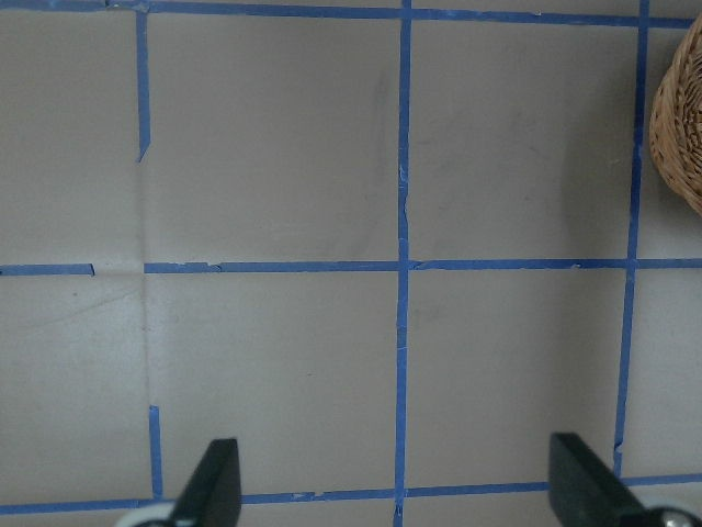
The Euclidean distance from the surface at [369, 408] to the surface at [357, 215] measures 0.196 m.
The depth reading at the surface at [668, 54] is 0.499 m.
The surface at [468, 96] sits 0.489 m from the camera.
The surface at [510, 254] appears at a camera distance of 0.511 m.
